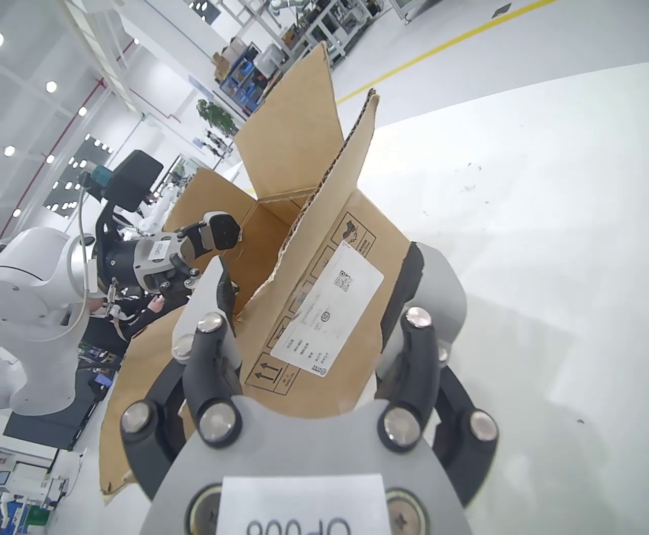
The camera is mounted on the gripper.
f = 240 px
distance from camera to the surface at (x=509, y=86)? Roughly is fine. -> roughly 1.2 m
Is the surface at (x=64, y=33) less than 2.6 m out from the lens? True or false? -> false
Please tell me the depth of the surface at (x=83, y=55) as seen from the camera. Roughly is fine. -> roughly 4.9 m
Tell me how far into the scene the surface at (x=56, y=176) sits, measured from the camera. Roughly is fine. -> roughly 5.5 m
Estimate the camera's range to the surface at (x=474, y=393). Roughly is fine. -> roughly 0.2 m
what is distance of the surface at (x=216, y=71) to the camera
Roughly is fine. -> roughly 5.0 m
How far apart, point to point, are the surface at (x=56, y=176) and the surface at (x=398, y=22)? Roughly is fine. -> roughly 7.9 m
Depth reading at the surface at (x=398, y=22)? Roughly is fine. -> roughly 3.0 m
